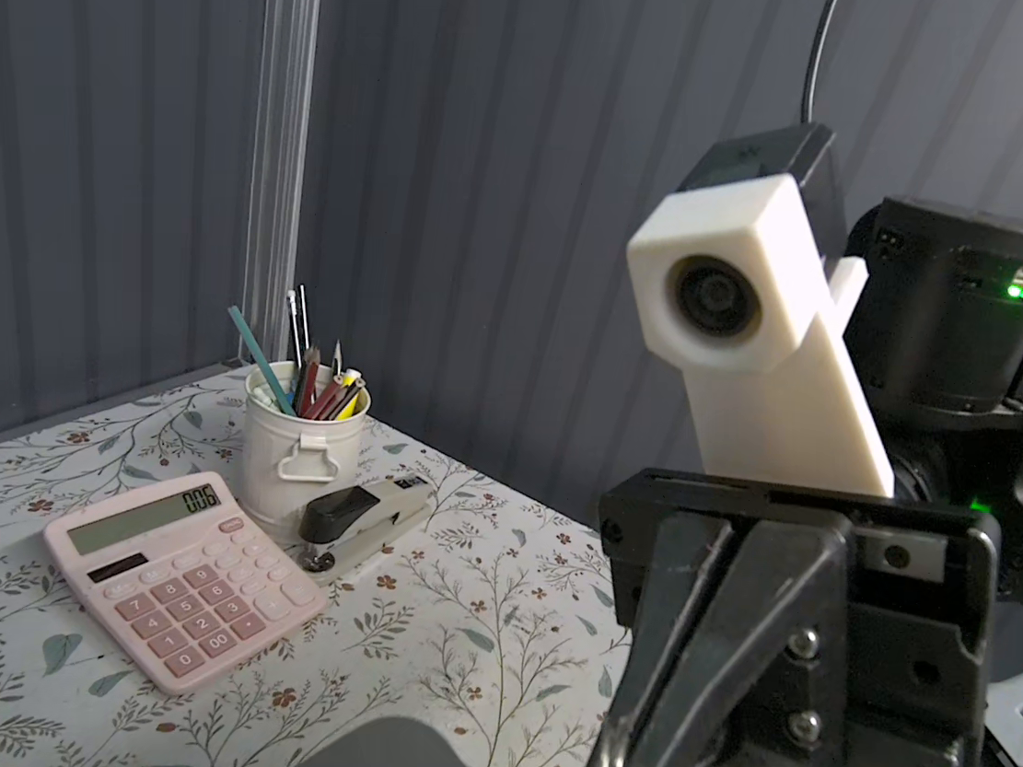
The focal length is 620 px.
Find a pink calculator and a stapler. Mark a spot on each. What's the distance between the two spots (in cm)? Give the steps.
Pink calculator: pixel (180, 574), depth: about 43.3 cm
Stapler: pixel (351, 520), depth: about 49.1 cm
Gap across the image: about 10.1 cm
Depth gap = 49.1 - 43.3 = 5.8 cm
Straight-line distance = sqrt(gap across the image^2 + depth gap^2) = sqrt(10.1^2 + 5.8^2) = 11.6 cm
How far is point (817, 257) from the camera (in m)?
0.13
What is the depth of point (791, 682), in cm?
14.8
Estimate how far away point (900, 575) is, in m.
0.15
